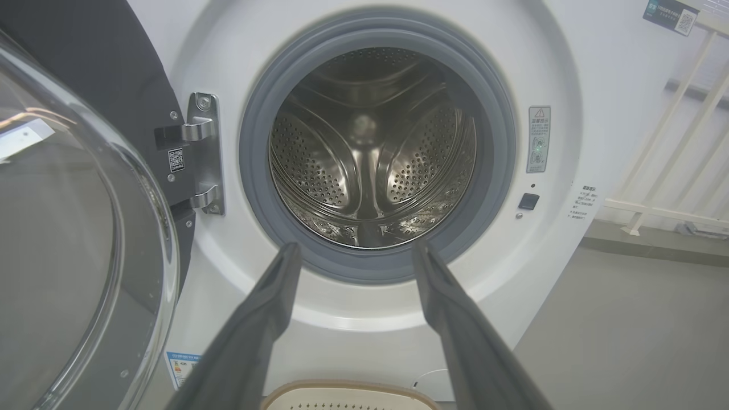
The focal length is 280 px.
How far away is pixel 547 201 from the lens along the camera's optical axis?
1.233 ft

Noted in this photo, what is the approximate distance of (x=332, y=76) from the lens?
59.6 centimetres

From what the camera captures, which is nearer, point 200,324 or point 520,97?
point 520,97

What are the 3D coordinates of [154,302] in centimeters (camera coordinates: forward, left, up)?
(18.7, 14.6, -5.7)

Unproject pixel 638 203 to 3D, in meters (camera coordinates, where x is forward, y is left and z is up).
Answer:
(1.434, -1.451, 0.086)

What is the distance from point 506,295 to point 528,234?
0.333 ft

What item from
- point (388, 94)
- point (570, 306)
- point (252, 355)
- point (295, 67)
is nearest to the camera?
point (252, 355)

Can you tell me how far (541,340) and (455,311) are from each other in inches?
36.76

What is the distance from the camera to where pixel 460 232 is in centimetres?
39.6

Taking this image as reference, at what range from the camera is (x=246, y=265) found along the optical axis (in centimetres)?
38.8

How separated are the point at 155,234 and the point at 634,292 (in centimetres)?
154.8

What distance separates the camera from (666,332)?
897 millimetres

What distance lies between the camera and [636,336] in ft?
2.833

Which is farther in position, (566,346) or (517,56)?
(566,346)

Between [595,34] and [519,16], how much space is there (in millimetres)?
80

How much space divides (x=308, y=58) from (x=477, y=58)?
175 millimetres

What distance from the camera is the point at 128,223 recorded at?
19.0 cm

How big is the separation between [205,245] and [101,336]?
0.160 meters

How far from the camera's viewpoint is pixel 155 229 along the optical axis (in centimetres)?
17.3

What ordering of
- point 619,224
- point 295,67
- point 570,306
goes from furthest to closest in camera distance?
point 619,224 > point 570,306 > point 295,67

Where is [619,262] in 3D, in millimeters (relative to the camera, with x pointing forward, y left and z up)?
(1294, -1210, -207)

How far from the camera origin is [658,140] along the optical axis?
4.183ft
